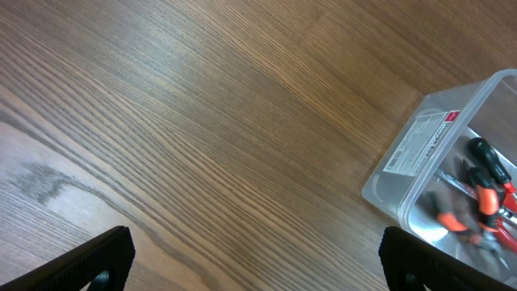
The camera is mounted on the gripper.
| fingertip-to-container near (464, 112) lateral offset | Right: 187 mm. |
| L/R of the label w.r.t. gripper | Right. |
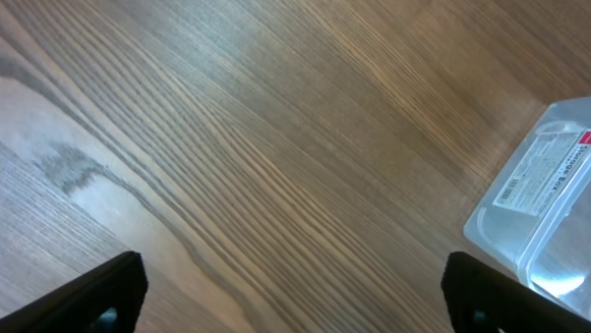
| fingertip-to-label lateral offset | Right: 196 mm. |
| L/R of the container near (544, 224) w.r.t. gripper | Right. |
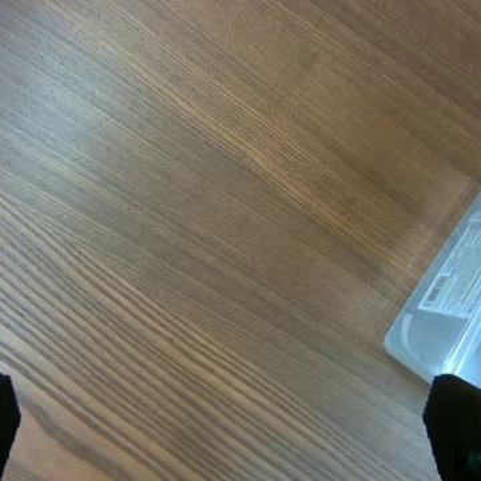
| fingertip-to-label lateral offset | Right: 164 mm. |
